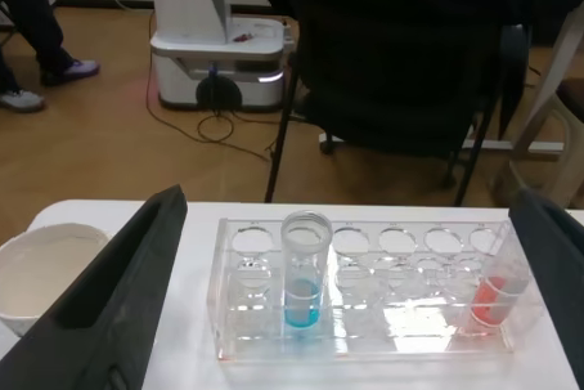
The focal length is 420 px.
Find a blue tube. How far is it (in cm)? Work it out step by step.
Position in the image: (302, 273)
Edges: (283, 270), (326, 270)
Size in the image = 326 - 283 = 43 px
True size ~ 2.7 cm
Depth = focal length * true size / size in the image = 420 * 2.7 / 43 = 26.4 cm
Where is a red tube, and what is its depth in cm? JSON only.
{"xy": [497, 292], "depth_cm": 29.2}
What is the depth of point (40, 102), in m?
1.806
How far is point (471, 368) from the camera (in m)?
0.319
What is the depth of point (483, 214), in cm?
44.7
